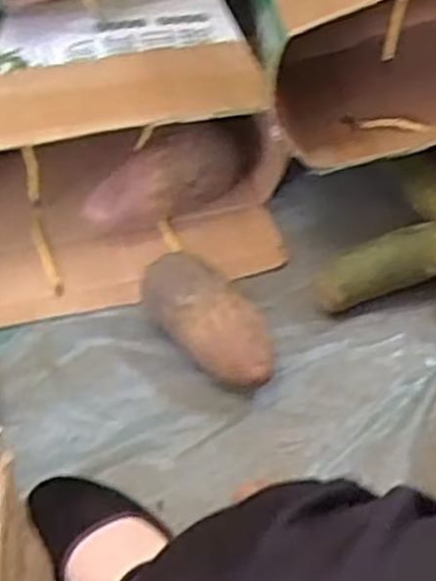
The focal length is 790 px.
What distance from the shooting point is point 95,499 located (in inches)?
23.39

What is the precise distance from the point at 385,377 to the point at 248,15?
16.28 inches

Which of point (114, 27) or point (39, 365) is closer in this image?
point (39, 365)

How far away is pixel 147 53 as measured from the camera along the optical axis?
2.567 ft

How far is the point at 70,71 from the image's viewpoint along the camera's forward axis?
29.30 inches

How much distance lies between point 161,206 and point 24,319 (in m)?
0.178

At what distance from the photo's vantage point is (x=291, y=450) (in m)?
0.682

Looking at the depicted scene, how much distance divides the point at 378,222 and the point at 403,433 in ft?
0.836

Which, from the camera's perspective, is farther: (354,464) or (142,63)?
(142,63)

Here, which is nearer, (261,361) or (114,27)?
(261,361)

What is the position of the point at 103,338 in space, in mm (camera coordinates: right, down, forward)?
(-107, 45, 731)

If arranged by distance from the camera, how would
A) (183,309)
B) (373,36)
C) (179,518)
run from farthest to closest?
(373,36), (183,309), (179,518)

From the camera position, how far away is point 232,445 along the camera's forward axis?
67.3 cm

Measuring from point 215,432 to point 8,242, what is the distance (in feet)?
0.946

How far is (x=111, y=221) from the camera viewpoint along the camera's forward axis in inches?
31.06

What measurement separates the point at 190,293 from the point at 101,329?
0.102 metres

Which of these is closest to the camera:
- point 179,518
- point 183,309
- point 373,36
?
point 179,518

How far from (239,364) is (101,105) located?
0.268 metres

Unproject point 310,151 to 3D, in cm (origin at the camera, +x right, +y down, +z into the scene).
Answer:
(8.7, -13.0, 75.8)

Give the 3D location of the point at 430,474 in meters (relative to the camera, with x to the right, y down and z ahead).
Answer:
(0.181, 0.157, 0.675)

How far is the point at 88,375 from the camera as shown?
2.312 ft

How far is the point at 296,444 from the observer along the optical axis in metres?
0.686

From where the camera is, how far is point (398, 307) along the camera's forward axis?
771mm
